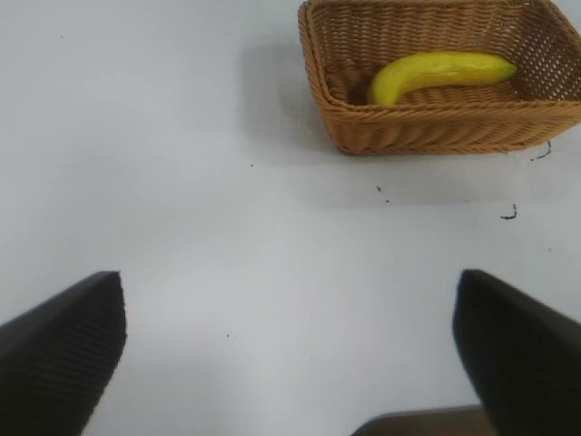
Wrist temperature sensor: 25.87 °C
Operator: The banana at pixel (440, 74) closer than the basket at pixel (436, 132)? Yes or no?
Robot: no
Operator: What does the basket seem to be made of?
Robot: Woven wicker
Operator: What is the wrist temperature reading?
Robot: The wrist temperature sensor reads 25.87 °C.
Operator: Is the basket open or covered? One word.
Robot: Open
Operator: Please report the distance between the lens and the surface at (324, 115). Report lengths in cm. Reply in plain English.
Robot: From the lens, the surface at (324, 115) is about 35.5cm away.
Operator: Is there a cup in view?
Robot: No, there is no cup in view.
